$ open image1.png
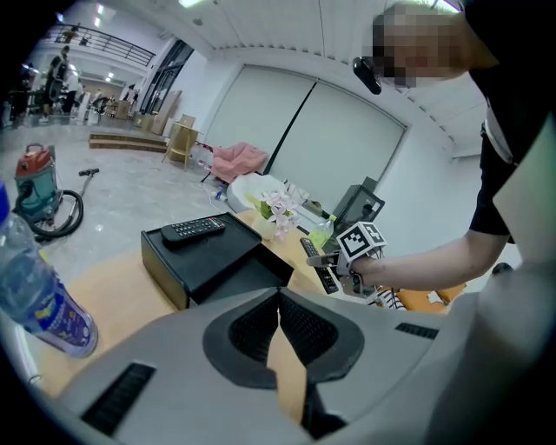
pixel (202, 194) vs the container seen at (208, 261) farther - Pixel (202, 194).
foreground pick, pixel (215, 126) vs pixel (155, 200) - Pixel (155, 200).
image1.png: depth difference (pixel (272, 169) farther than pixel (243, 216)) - 1.7 m.
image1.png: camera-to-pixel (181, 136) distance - 1.7 m.
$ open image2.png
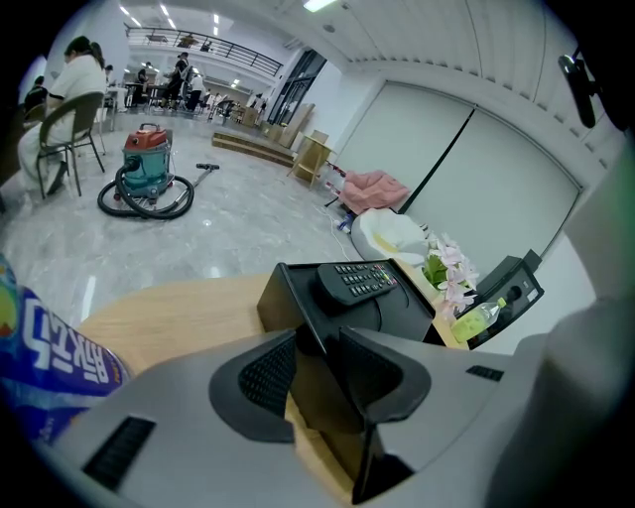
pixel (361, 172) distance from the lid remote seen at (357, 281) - 2.8 m.
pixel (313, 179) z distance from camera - 2.2 m.
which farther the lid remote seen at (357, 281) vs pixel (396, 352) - The lid remote seen at (357, 281).
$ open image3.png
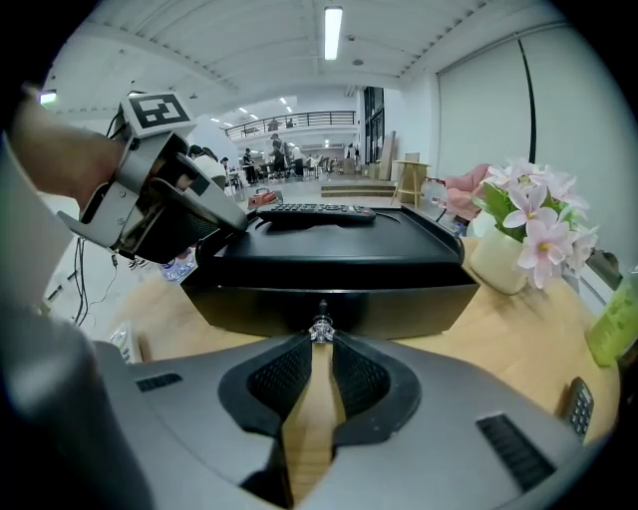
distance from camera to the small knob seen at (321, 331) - 0.1 m.
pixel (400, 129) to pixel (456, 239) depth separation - 2.6 m.
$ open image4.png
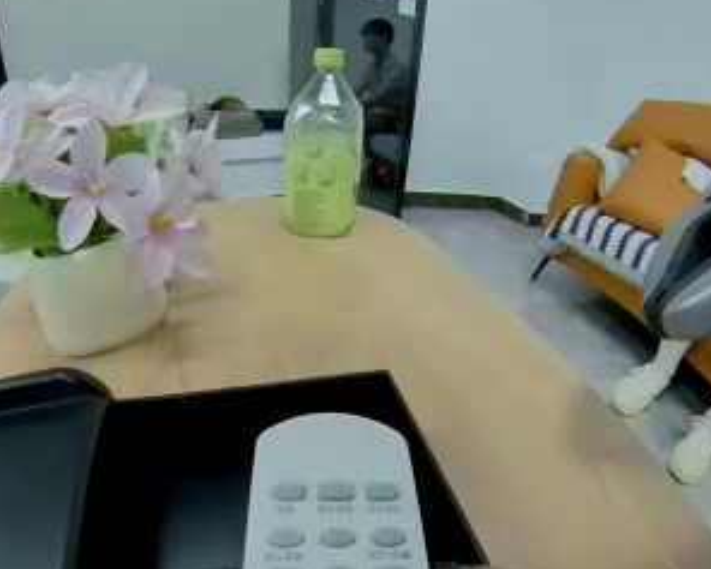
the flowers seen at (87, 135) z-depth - 0.2 m.
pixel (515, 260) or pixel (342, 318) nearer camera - Pixel (342, 318).
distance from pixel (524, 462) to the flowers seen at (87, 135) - 0.3 m.
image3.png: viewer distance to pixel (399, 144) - 2.9 m.
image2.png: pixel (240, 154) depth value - 2.2 m.
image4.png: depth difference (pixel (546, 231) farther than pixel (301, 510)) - 1.3 m.
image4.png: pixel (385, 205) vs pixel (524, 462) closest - Pixel (524, 462).
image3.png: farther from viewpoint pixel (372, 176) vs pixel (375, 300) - Pixel (372, 176).
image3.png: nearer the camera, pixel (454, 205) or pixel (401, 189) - Pixel (454, 205).
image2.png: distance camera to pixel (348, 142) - 2.5 m.
